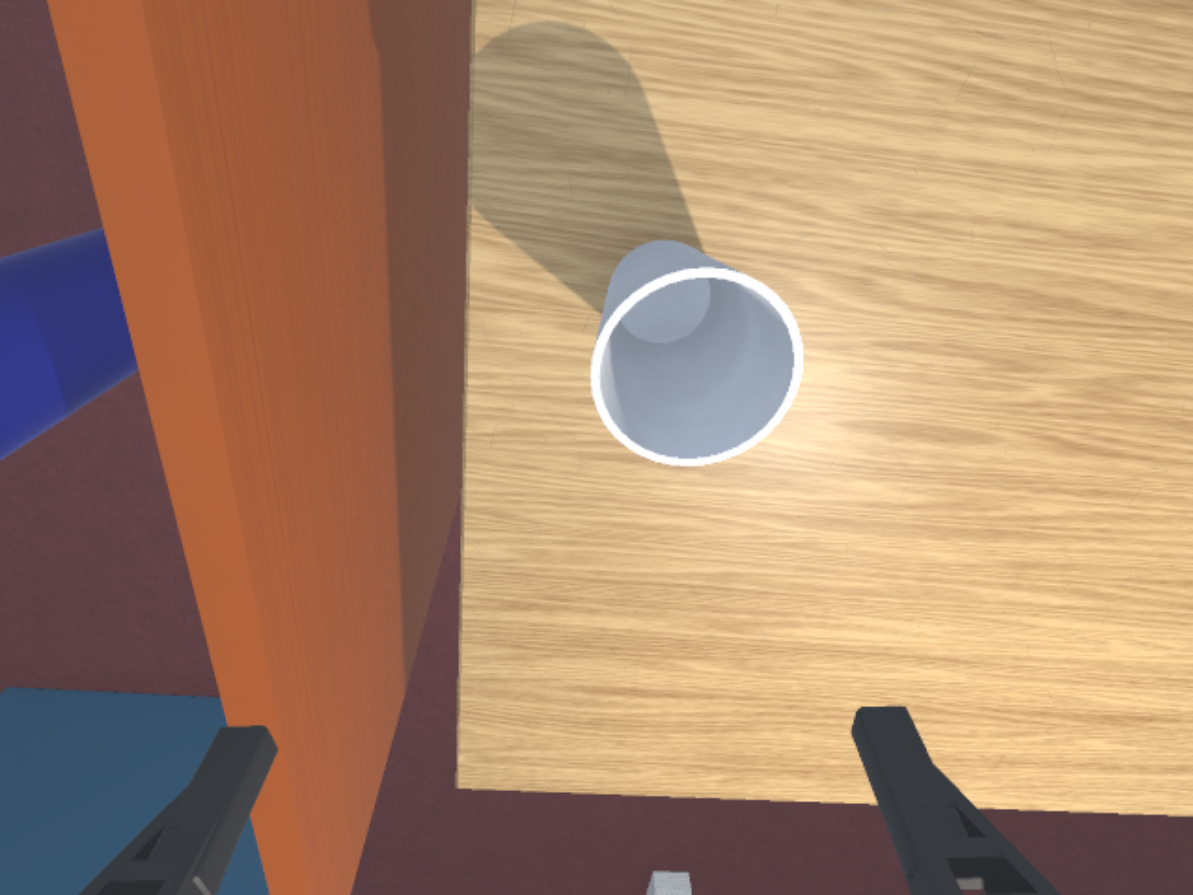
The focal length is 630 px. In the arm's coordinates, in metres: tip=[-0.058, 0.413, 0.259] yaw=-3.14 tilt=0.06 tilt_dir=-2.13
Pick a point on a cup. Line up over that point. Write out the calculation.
Cup: at (692, 357)
Where the gripper would land: (566, 346)
Offset right in the picture ~ 0.055 m
Offset up in the picture ~ 0.002 m
Picture right, in the arm's axes = (cos(yaw), sin(yaw)) = (cos(-3.14), sin(-3.14)) = (-1.000, -0.002)
Picture up, in the arm's axes = (-sin(yaw), cos(yaw)) = (0.002, -1.000)
Move = offset right * picture right + offset up * picture up = 0.055 * (-1.000, -0.002) + 0.002 * (0.002, -1.000) = (-0.055, -0.002) m
Goal = tip + move = (-0.058, 0.413) + (-0.055, -0.002) = (-0.113, 0.411) m
Length of the move = sqrt((-0.055)**2 + (-0.002)**2) = 0.055 m
Lined up to begin with (within 0.02 m)? 0.055 >= 0.02, so no
